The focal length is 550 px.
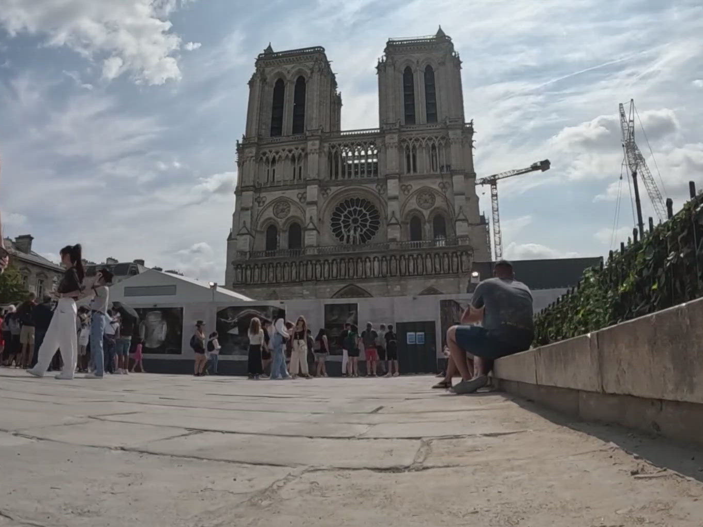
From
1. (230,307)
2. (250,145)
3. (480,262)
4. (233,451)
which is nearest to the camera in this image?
(233,451)

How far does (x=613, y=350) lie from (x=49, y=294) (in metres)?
8.03

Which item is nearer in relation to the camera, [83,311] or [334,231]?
[83,311]

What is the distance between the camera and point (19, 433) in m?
2.38

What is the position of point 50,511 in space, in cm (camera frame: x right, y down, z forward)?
(-73, 61, 142)

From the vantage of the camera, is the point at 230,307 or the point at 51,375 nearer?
the point at 51,375

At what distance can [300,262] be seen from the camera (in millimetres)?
42020

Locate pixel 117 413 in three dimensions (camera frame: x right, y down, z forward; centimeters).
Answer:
(-138, 89, 338)

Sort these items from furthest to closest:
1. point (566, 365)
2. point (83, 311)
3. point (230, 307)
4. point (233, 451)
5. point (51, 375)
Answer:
point (230, 307) → point (83, 311) → point (51, 375) → point (566, 365) → point (233, 451)

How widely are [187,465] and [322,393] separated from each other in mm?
5052

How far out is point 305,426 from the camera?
3.22 meters

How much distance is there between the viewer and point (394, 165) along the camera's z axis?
1690 inches

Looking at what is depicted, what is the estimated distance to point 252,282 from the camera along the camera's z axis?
4306cm

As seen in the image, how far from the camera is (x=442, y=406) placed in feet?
14.4

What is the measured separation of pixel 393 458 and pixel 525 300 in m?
3.77

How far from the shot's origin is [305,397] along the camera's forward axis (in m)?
5.95

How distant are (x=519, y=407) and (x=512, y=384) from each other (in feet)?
3.86

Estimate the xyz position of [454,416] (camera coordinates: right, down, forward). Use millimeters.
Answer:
(701, 1031, 3644)

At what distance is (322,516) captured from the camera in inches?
57.2

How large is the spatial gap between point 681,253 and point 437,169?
4121cm

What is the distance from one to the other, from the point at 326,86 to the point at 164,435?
156 ft

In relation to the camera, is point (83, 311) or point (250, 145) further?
point (250, 145)

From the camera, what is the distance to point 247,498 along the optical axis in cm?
162
